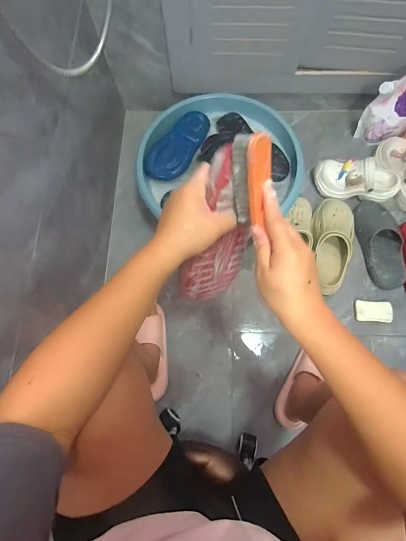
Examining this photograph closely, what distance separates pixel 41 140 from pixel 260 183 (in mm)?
459

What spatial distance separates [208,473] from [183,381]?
276 mm

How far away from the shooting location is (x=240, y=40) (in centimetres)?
80.6

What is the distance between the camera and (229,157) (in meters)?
0.311

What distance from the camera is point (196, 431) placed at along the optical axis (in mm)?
776

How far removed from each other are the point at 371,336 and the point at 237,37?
0.933m

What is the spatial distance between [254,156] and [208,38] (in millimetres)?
733

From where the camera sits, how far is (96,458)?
355 millimetres

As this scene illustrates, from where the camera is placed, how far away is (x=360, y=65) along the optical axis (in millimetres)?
863

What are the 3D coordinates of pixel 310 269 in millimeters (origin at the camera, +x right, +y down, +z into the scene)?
(120, -1, 320)

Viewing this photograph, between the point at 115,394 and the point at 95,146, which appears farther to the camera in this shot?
the point at 95,146

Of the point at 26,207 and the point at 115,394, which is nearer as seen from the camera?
the point at 115,394

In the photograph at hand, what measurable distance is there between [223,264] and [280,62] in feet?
2.523

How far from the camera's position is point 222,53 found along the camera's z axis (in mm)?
831

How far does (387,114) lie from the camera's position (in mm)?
911

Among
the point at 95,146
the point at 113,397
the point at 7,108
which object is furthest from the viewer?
the point at 95,146

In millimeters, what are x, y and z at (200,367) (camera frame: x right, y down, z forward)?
(-7, 280, 825)

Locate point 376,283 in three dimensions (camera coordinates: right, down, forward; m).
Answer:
(0.520, 0.039, 0.863)

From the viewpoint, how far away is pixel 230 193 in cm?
33.1

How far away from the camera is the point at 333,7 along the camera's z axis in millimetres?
736

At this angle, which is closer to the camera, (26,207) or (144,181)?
(26,207)

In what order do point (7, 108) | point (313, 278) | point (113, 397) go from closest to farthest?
1. point (313, 278)
2. point (113, 397)
3. point (7, 108)

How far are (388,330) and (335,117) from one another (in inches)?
30.01
